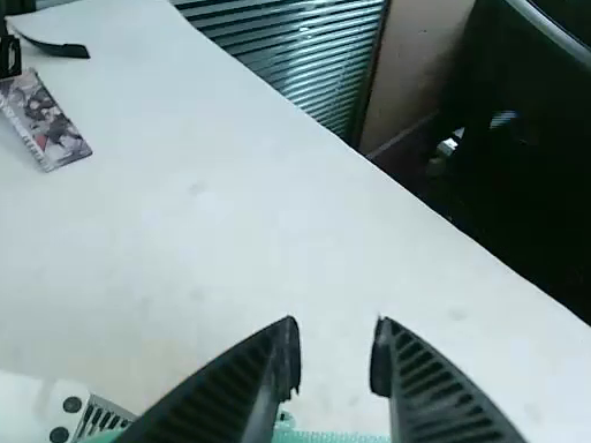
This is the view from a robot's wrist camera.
gripper opening for the printed card at x=45, y=120	4.9 centimeters
farther from viewpoint the printed card at x=45, y=120 vs the black strap at x=54, y=47	the black strap
the printed card at x=45, y=120 size along longest axis	9.6 centimeters
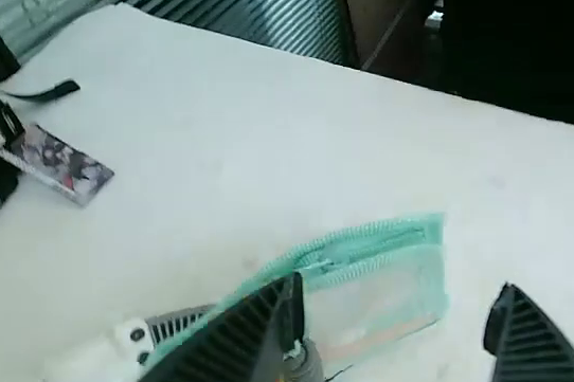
gripper opening for the small printed card at x=56, y=162	4.7 centimeters
farther from viewpoint the black strip at x=64, y=89 vs the small printed card at x=56, y=162	the black strip
the small printed card at x=56, y=162 size along longest axis	9.6 centimeters
